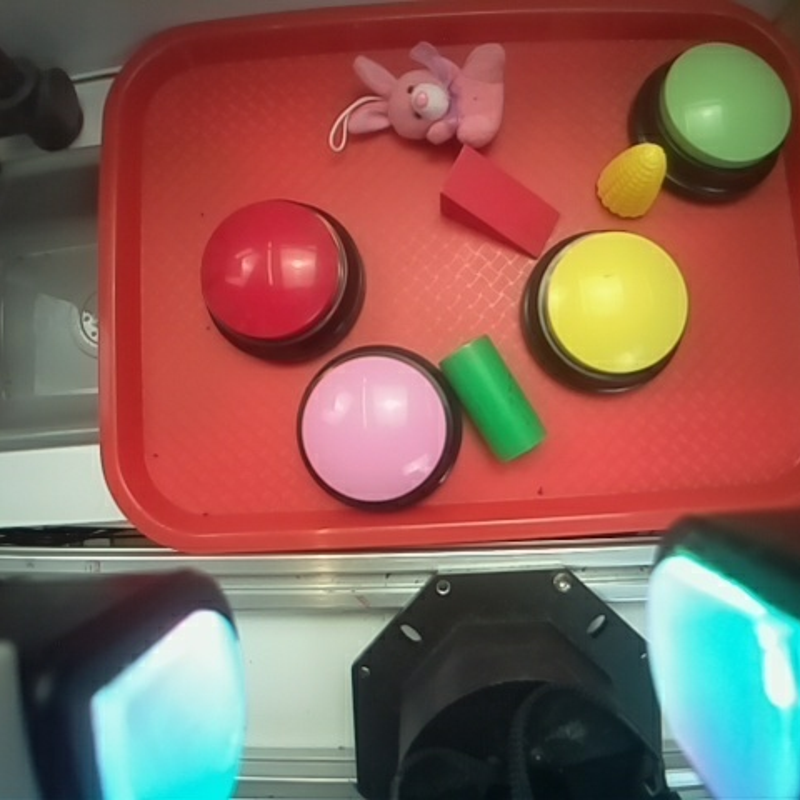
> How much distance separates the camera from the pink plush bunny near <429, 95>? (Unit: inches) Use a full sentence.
The pink plush bunny near <429, 95> appears at a camera distance of 11.0 inches.
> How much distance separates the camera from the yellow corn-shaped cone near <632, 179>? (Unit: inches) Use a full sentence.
The yellow corn-shaped cone near <632, 179> appears at a camera distance of 10.9 inches.
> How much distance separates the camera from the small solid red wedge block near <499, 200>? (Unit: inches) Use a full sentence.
The small solid red wedge block near <499, 200> appears at a camera distance of 11.5 inches.
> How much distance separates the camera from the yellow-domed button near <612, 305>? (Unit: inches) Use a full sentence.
The yellow-domed button near <612, 305> appears at a camera distance of 10.8 inches.
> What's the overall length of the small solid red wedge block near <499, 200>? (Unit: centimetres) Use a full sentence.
In real life, the small solid red wedge block near <499, 200> is about 6.4 centimetres long.
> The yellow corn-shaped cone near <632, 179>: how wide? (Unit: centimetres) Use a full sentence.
Width-wise, the yellow corn-shaped cone near <632, 179> comes in at 4.1 centimetres.
